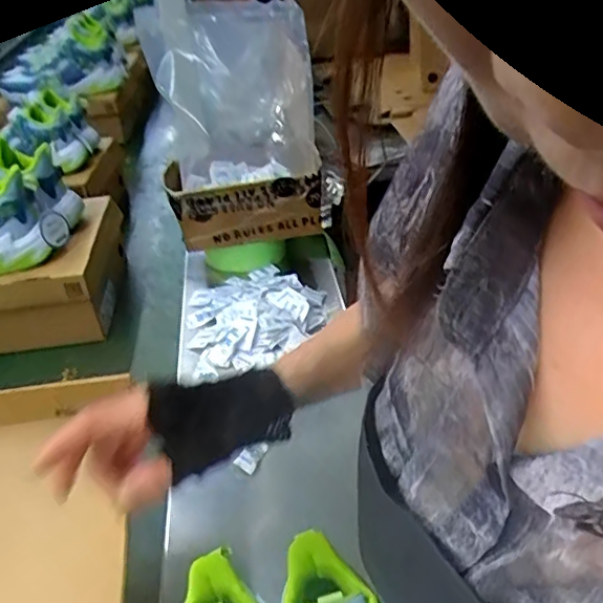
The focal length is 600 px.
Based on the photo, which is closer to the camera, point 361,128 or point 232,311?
point 232,311

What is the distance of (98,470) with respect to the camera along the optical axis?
393 mm

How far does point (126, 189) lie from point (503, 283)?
1346mm

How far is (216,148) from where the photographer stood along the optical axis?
99.1 centimetres

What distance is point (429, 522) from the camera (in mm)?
239

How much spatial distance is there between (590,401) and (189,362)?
669mm

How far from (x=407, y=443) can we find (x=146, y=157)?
1547 mm

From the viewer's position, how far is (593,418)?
0.177m

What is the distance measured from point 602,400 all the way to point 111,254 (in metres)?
0.916

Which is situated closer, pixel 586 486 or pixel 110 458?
pixel 586 486

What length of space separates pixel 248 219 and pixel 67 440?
0.604 meters

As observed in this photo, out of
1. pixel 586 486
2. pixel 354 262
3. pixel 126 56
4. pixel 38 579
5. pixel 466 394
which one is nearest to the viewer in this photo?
pixel 586 486

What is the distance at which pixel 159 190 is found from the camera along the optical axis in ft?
4.958

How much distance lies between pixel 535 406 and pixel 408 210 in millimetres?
150

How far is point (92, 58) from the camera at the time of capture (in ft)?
5.161

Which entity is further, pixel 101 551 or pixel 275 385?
pixel 101 551

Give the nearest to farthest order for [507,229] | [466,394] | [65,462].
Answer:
[507,229] < [466,394] < [65,462]

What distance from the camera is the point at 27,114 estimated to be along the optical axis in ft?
3.803

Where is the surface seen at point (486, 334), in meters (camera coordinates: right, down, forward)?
(0.063, 0.011, 0.203)

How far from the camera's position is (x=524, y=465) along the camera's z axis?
0.626 ft

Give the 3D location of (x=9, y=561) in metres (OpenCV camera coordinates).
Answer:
(-0.292, 0.260, 0.606)

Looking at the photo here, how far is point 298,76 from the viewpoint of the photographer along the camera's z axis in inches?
37.36

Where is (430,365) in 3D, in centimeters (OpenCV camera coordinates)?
(5.4, 2.7, 24.9)
